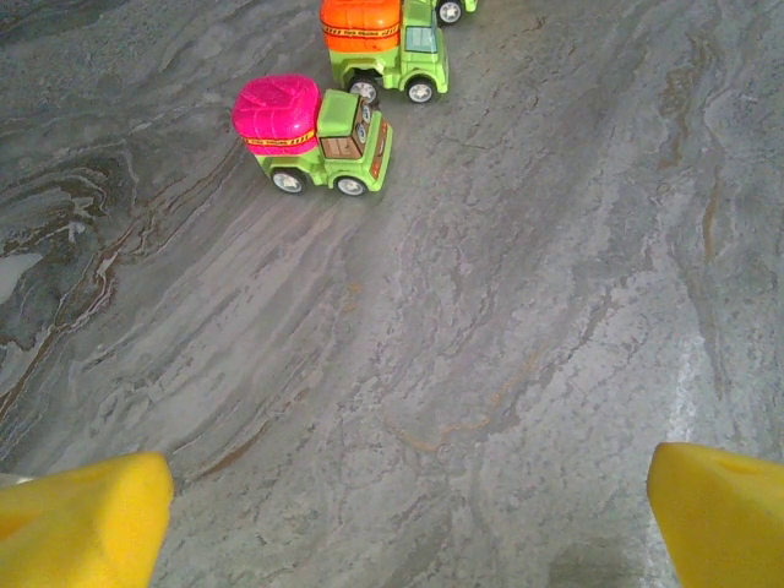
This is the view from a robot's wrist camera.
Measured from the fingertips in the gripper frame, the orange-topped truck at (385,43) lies 0.8 cm to the left, 7.9 cm up and 13.2 cm forward.
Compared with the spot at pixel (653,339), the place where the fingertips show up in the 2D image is lower.
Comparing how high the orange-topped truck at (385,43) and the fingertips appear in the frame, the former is higher.
